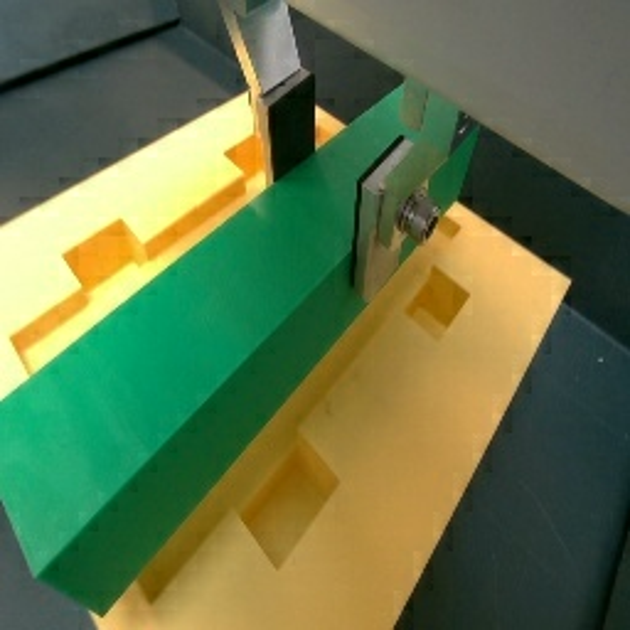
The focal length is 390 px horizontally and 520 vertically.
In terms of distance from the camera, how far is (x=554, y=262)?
10.49 inches

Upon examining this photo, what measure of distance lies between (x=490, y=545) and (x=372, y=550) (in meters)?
0.090

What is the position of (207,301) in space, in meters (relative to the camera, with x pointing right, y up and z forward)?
(-0.030, 0.003, 0.113)

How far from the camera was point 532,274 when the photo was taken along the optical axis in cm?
20.4

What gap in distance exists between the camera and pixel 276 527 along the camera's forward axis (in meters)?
0.152

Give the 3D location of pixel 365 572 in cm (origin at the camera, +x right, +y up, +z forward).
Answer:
(1.9, -6.5, 12.8)

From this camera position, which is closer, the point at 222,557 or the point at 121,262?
the point at 222,557

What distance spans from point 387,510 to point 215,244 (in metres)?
0.093

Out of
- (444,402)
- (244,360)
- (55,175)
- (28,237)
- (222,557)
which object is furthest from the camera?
(55,175)

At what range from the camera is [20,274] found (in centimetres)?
18.4

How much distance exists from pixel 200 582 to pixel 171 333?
0.064 metres

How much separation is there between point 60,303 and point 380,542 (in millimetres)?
162

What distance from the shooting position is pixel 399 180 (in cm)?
11.2

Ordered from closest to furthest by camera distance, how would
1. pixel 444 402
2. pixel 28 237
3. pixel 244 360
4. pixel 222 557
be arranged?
pixel 244 360 → pixel 222 557 → pixel 444 402 → pixel 28 237

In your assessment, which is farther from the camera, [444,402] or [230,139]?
[230,139]

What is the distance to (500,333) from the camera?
182 mm

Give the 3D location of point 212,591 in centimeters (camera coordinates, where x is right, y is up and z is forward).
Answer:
(-3.1, -6.7, 12.3)

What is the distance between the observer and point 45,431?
0.091 m

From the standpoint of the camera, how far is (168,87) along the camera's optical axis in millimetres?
390

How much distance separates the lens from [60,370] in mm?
99

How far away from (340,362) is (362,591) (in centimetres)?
7.4

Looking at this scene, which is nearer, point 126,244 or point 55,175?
point 126,244

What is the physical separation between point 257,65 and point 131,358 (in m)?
0.079
